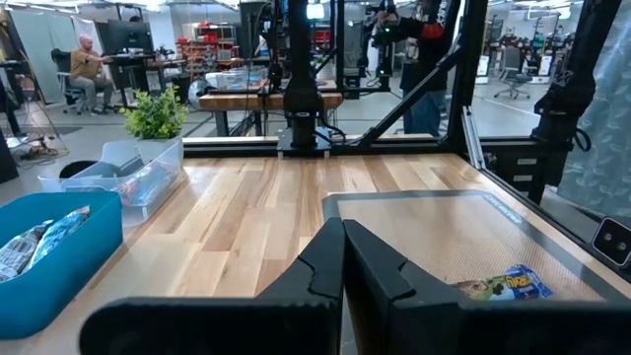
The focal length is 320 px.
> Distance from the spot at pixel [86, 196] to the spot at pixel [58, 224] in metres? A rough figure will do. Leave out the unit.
0.05
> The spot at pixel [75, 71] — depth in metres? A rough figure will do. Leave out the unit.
3.93
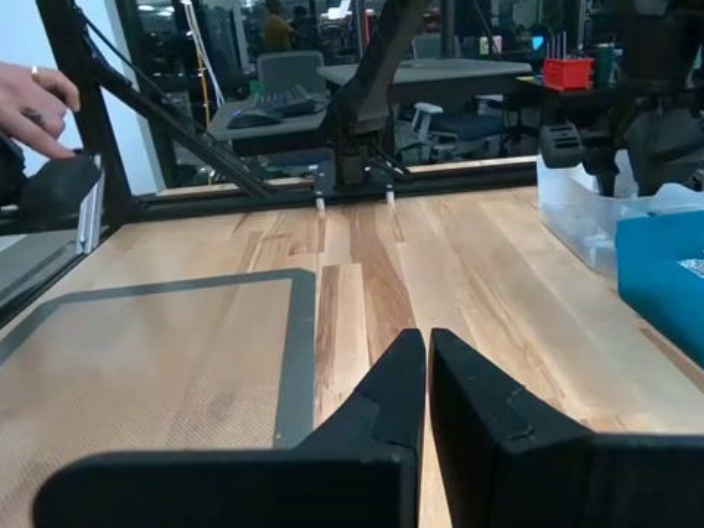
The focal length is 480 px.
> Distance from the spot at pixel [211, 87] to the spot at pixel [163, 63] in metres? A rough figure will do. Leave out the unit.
0.37
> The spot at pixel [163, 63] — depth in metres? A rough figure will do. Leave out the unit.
3.48
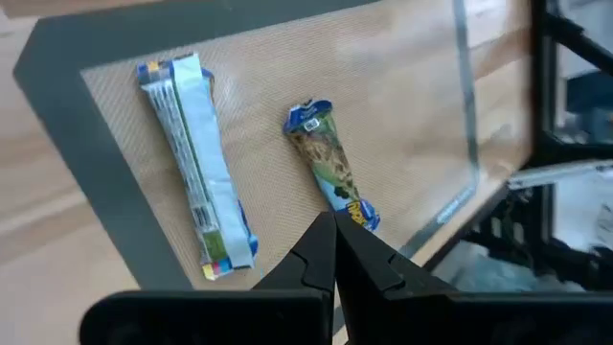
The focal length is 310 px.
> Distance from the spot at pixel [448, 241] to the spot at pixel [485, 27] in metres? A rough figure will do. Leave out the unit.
0.30
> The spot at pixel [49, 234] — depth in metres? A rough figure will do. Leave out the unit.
0.18
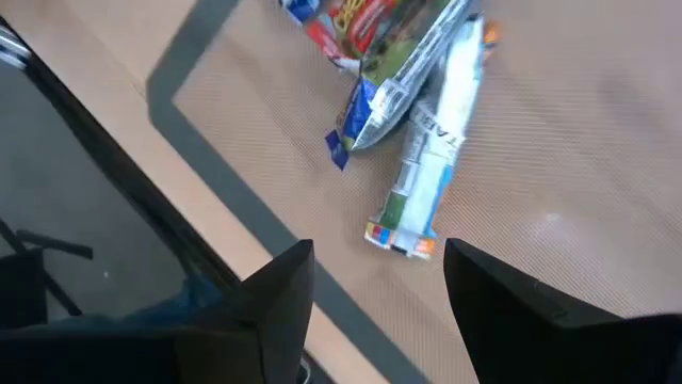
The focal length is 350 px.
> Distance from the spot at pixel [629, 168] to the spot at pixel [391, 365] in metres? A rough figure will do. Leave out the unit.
0.18
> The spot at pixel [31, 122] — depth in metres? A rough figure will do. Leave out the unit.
0.30
